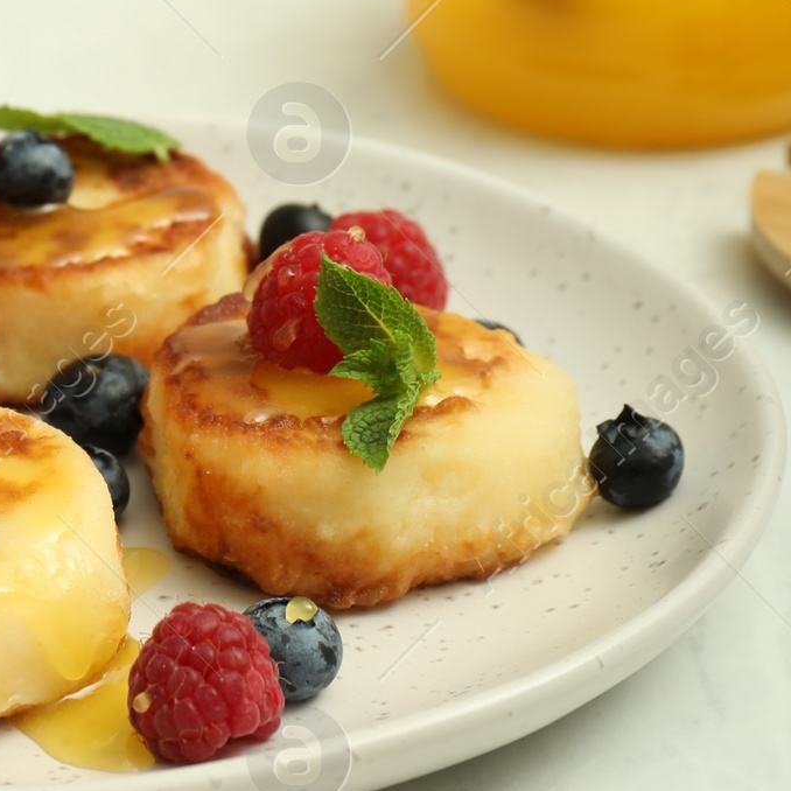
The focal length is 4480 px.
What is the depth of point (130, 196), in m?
0.768
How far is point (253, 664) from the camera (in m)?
0.644
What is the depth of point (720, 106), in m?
0.845
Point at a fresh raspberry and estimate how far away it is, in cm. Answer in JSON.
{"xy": [201, 686], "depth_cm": 64.2}
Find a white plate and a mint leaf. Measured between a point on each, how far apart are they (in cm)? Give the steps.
White plate: pixel (1, 776), depth ≈ 65.0 cm
Mint leaf: pixel (375, 356), depth ≈ 69.0 cm
Offset across the image ≈ 8.0 cm
Depth offset = 69.0 − 65.0 = 4.0 cm
Straight-line distance = √(offset across the image² + depth offset²) = √(8.0² + 4.0²) = 8.9 cm
